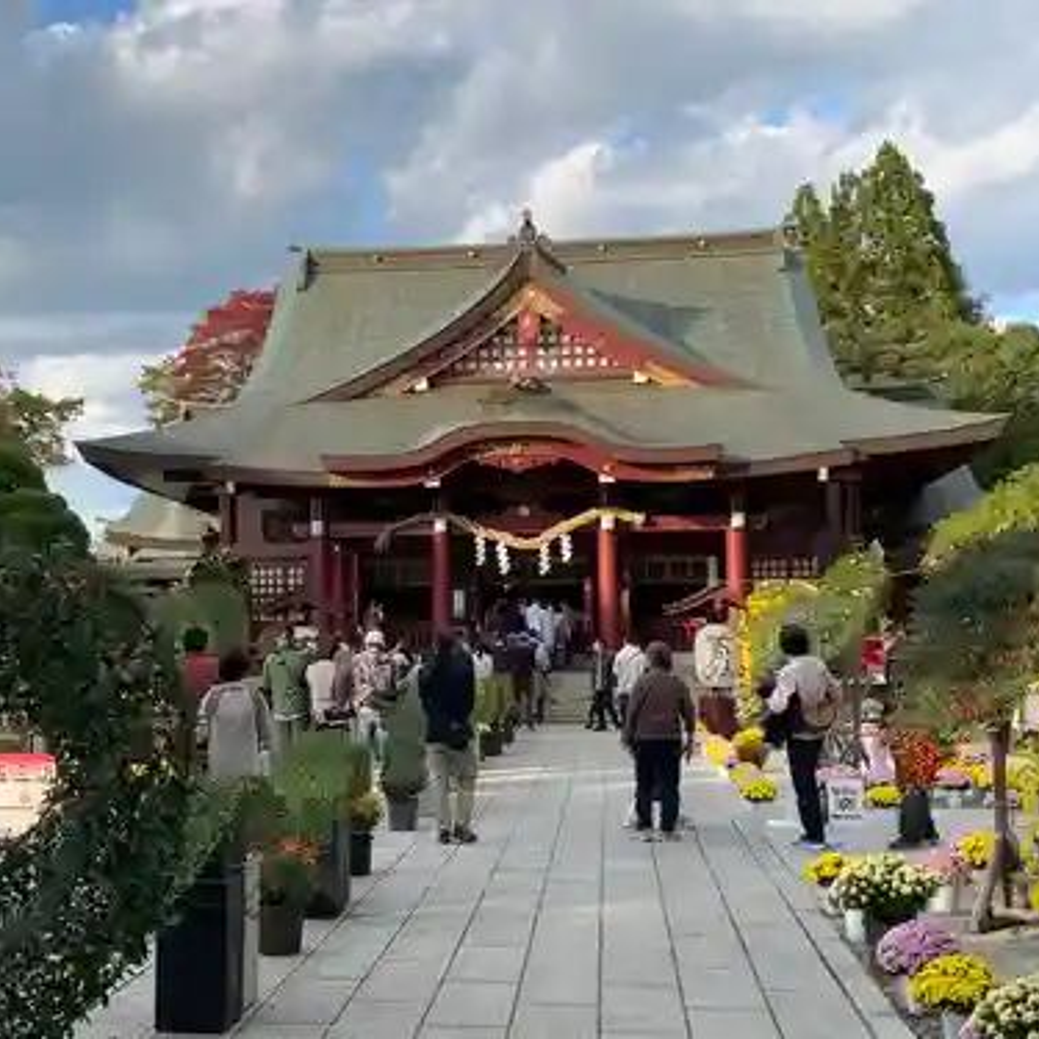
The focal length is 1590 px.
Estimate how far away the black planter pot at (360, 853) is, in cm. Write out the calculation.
Endpoints: (361, 828), (361, 877)
Physical span: about 34.6 cm
Span in the image = 877 - 828 = 49 px
Distance = focal length * physical span / span in the image = 1590 * 34.6 / 49 = 1122.7 cm
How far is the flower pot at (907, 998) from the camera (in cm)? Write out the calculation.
Endpoints: (901, 976), (912, 1015)
Physical span: about 18.7 cm
Span in the image = sqrt((912 - 901)^2 + (1015 - 976)^2) = 41 px
Distance = focal length * physical span / span in the image = 1590 * 18.7 / 41 = 725.2 cm
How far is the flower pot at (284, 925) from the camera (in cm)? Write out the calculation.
Endpoints: (280, 902), (280, 957)
Physical span: about 29.5 cm
Span in the image = 957 - 902 = 55 px
Distance = focal length * physical span / span in the image = 1590 * 29.5 / 55 = 852.8 cm
